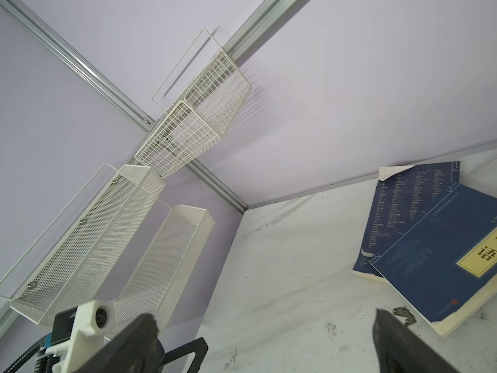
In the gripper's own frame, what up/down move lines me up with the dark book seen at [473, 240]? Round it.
down: 11 cm

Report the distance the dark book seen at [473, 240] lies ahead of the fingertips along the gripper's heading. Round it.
about 19 cm

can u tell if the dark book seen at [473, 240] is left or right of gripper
right

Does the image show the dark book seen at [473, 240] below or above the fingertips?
above

